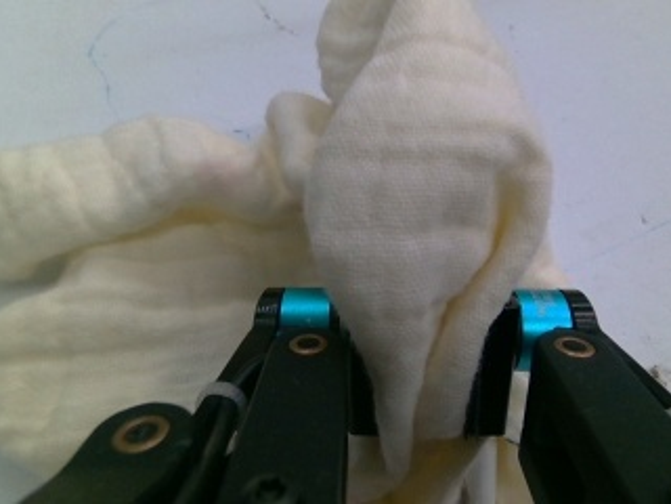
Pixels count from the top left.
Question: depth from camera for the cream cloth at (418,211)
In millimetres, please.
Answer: 69 millimetres

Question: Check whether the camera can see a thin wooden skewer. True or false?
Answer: False

